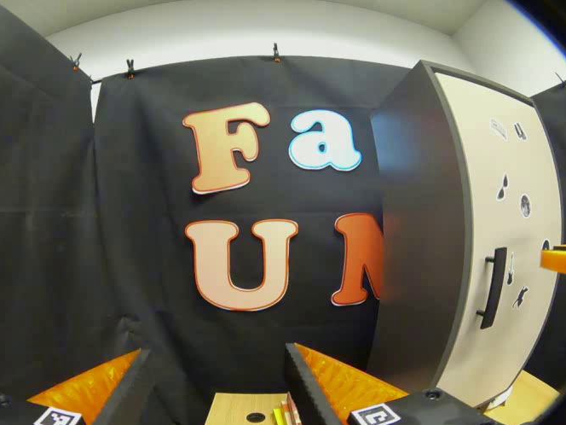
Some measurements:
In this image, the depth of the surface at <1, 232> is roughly 30.7 cm.
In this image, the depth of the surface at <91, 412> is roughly 5.7 cm.
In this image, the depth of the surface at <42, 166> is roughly 46.1 cm.
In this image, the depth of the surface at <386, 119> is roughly 61.3 cm.
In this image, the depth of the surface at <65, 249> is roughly 52.1 cm.
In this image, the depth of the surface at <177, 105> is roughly 84.3 cm.
